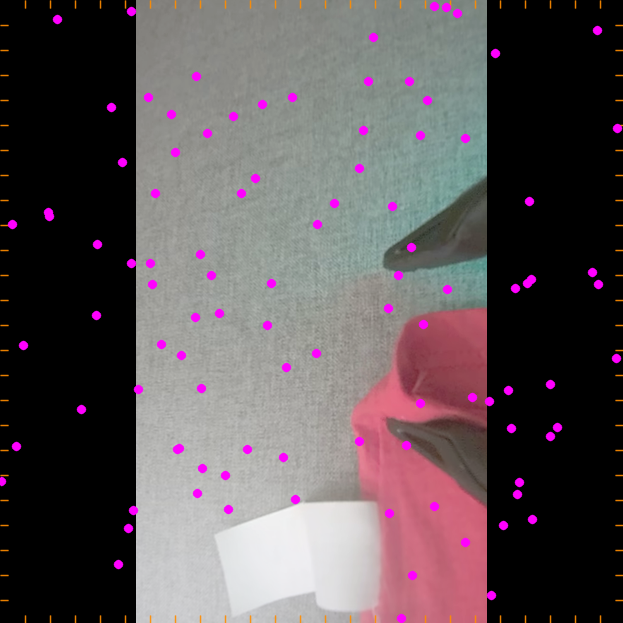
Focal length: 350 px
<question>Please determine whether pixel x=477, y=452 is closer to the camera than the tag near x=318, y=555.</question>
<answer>yep</answer>
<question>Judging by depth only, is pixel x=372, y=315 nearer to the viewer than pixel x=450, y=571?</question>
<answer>nope</answer>
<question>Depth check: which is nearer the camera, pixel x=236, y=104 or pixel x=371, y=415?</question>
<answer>pixel x=371, y=415</answer>
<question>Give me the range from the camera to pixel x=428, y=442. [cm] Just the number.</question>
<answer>7.9</answer>
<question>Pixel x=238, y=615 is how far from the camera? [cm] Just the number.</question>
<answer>10.8</answer>
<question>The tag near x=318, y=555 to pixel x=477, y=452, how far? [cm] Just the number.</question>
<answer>5.9</answer>
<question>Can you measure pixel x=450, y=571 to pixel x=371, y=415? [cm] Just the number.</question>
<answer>4.6</answer>
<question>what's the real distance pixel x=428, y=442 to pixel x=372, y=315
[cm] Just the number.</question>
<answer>4.5</answer>
